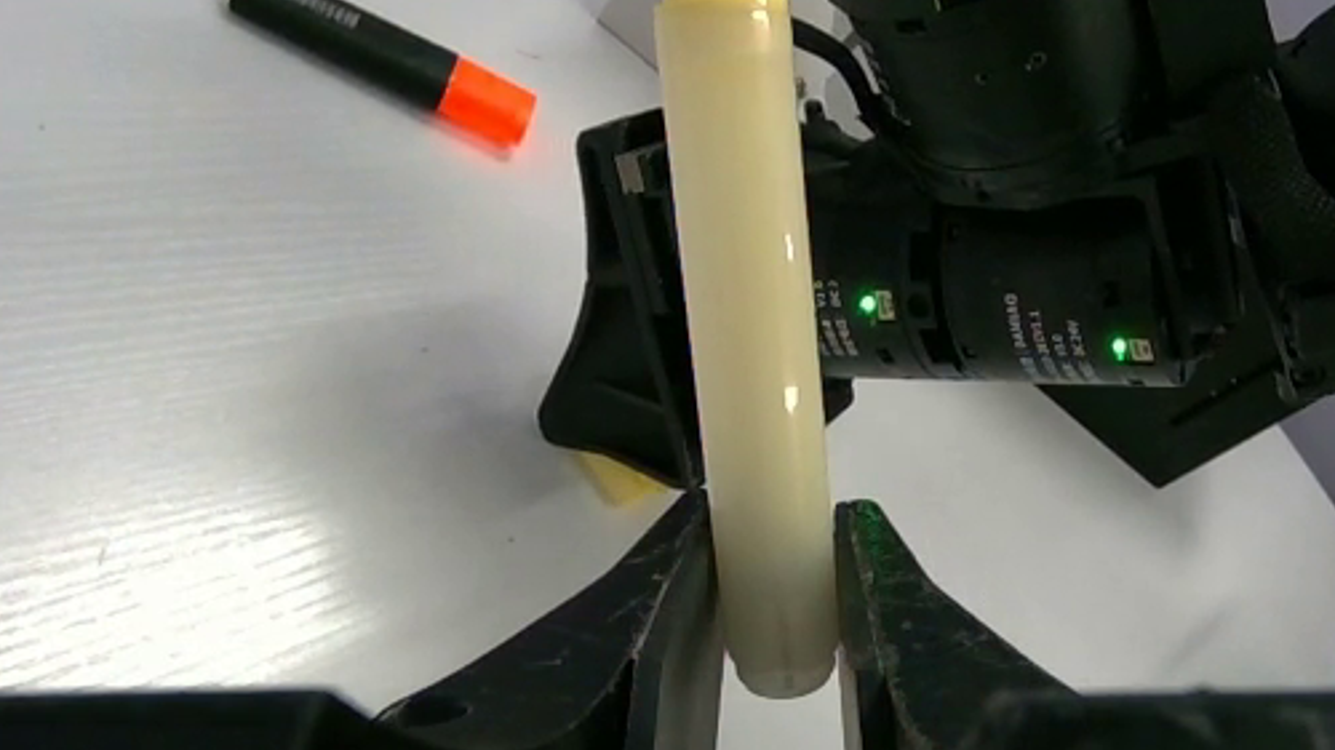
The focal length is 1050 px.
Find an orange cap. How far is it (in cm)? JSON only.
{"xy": [487, 102], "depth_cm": 38.3}
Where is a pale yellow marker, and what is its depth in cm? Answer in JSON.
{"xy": [743, 257], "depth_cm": 11.5}
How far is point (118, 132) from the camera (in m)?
0.303
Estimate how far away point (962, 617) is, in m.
0.096
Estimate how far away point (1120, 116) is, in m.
0.190
